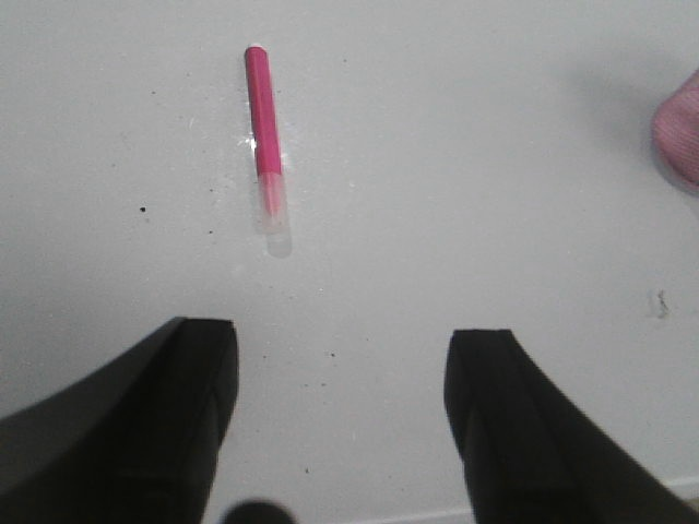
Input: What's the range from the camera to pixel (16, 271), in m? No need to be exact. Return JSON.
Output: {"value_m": 0.32}
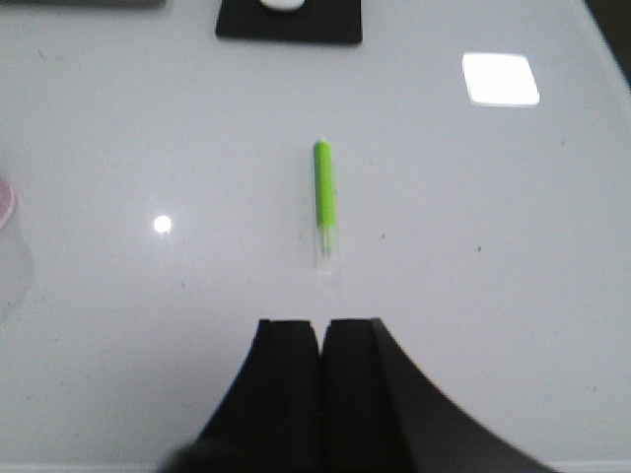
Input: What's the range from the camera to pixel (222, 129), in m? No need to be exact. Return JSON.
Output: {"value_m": 0.46}
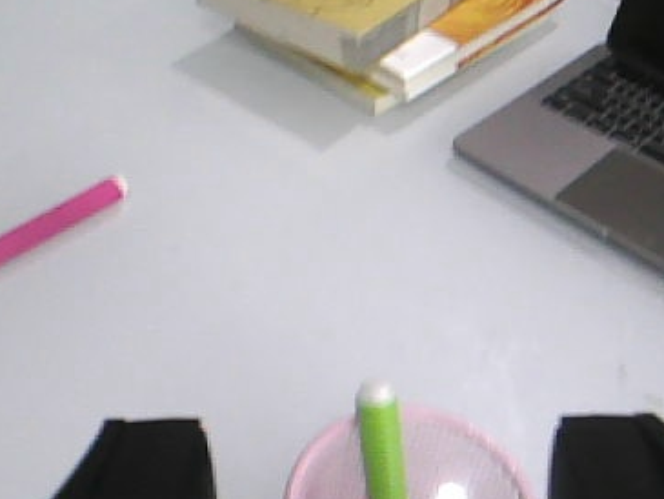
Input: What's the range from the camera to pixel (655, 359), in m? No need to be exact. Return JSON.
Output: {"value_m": 0.49}
